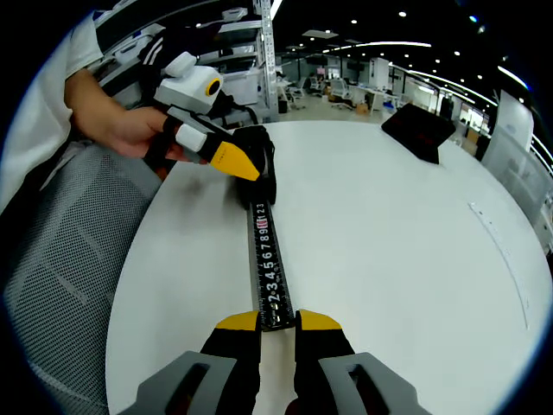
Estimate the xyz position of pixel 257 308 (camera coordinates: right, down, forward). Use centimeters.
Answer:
(-1.7, 7.0, 13.4)

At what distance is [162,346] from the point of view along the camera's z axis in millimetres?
104

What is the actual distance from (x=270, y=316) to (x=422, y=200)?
10.09 inches

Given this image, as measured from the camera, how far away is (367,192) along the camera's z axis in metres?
0.227

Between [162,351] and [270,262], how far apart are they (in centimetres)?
12.8

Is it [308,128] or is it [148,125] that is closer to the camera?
[148,125]

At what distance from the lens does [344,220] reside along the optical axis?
0.636ft

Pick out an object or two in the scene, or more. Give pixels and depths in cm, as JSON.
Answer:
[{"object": "case", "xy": [258, 154], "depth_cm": 20.4}, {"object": "blade", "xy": [265, 273], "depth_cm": 14.1}]

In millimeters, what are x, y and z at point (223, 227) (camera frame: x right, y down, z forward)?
(-63, 8, 199)

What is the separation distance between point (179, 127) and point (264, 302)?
7.13 inches

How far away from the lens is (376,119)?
2875 millimetres

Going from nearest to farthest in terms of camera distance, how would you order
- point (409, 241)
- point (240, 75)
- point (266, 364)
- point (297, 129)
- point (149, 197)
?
1. point (266, 364)
2. point (409, 241)
3. point (149, 197)
4. point (297, 129)
5. point (240, 75)

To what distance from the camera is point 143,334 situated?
10.9cm

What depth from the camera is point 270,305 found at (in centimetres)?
11.6

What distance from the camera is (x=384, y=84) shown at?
353.3 cm

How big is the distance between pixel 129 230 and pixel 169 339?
0.201 m

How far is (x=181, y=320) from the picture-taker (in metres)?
0.124

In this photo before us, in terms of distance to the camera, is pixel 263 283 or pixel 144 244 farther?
pixel 144 244
